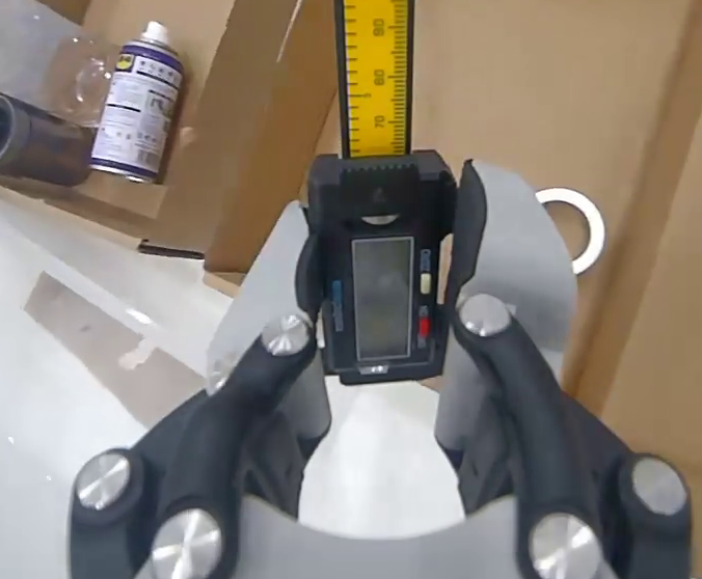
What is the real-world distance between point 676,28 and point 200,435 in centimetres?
32.2

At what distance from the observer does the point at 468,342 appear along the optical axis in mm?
85

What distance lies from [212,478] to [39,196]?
34.2 centimetres

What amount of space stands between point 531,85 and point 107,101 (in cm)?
28.4

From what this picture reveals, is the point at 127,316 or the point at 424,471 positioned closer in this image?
the point at 424,471

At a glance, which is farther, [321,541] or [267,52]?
[267,52]

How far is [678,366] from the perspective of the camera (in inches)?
8.01

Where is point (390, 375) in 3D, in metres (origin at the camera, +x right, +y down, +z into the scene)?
(0.011, 0.023, 0.137)

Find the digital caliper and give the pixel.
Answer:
[378, 30]

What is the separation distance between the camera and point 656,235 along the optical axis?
0.682 feet

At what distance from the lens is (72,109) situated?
0.35 metres

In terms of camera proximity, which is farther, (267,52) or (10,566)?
(10,566)

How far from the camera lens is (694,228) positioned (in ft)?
0.65

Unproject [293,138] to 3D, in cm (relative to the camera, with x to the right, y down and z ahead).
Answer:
(-3.6, -9.5, 30.7)

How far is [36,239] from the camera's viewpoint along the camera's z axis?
1.355 ft

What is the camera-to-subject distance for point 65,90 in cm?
33.4

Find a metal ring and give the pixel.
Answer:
(578, 221)

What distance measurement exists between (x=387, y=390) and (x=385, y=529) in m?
0.08

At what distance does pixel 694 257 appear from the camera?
19.9 cm
